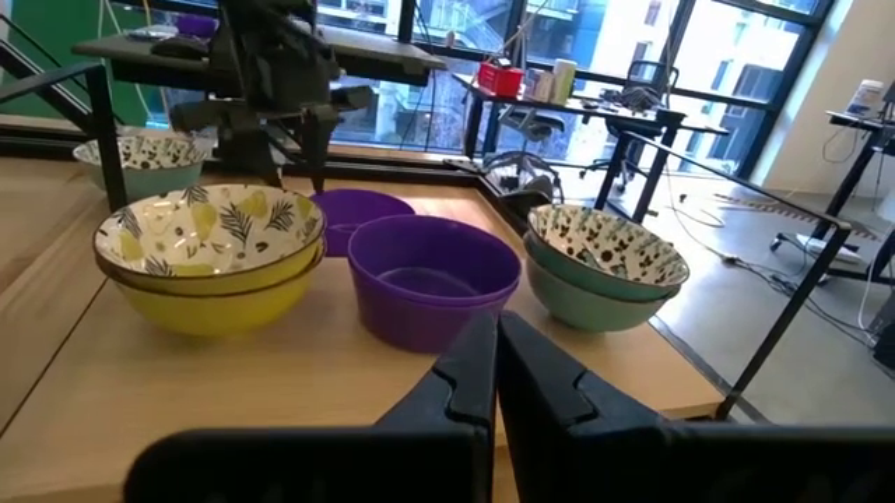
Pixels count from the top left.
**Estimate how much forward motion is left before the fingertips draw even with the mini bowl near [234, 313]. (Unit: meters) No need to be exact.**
0.11

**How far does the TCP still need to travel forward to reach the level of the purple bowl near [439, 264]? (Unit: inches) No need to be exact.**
9

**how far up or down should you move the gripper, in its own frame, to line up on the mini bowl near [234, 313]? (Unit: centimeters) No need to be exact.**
down by 6

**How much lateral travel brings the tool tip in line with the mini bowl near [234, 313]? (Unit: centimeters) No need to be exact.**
left by 13

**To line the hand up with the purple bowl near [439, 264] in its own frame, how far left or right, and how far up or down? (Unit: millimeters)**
left by 24, down by 81

